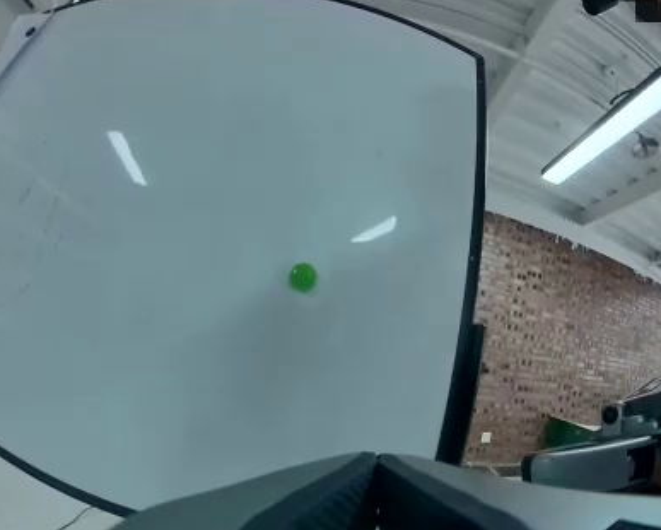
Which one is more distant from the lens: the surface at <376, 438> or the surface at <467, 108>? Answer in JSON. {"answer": "surface at <467, 108>"}
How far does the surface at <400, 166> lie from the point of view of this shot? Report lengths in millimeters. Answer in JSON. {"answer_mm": 388}
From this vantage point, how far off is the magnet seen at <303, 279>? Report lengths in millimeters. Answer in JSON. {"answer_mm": 331}
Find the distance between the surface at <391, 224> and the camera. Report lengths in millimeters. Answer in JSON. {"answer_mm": 363}
